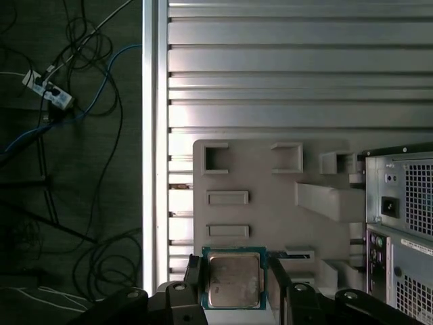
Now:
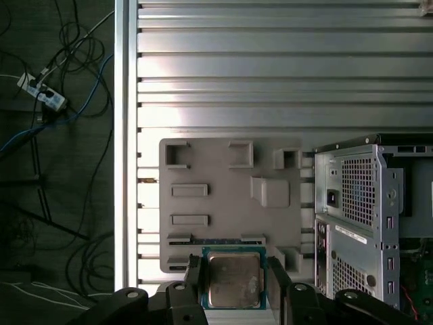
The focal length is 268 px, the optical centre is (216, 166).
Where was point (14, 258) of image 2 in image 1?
[19, 262]
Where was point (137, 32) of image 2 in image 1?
[168, 22]
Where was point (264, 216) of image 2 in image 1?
[309, 226]
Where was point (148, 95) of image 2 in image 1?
[180, 92]
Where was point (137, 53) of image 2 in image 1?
[168, 44]
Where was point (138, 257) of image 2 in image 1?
[169, 271]
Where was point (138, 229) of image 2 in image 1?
[169, 241]
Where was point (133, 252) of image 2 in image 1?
[164, 265]
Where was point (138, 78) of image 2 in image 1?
[168, 73]
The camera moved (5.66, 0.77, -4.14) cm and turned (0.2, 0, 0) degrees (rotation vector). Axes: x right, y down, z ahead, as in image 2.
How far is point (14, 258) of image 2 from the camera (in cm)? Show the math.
Match in image 1: (19, 262)
Lens distortion: small
With the camera's turn undone = (19, 262) rotated by (-0.2, 0, 0) degrees = (19, 263)
Parallax in x = 19 − 14 = 5 px, too small to triangulate
Depth ≈ 126.2 cm
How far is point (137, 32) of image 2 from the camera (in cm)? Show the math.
Match in image 1: (168, 22)
Lens distortion: small
With the camera's turn undone = (168, 22) rotated by (-0.2, 0, 0) degrees = (168, 23)
Parallax in x = 168 − 137 = 31 px
Pixels from centre = 168 − 216 = -48 px
Depth = (focal length × move right − pixels from centre × move ahead) / parallax = (268 × 5.66 − (-48) × (-4.14)) / 31 = (1516.88 − 198.72) / 31 = 1318.16 / 31 = 42.5 cm
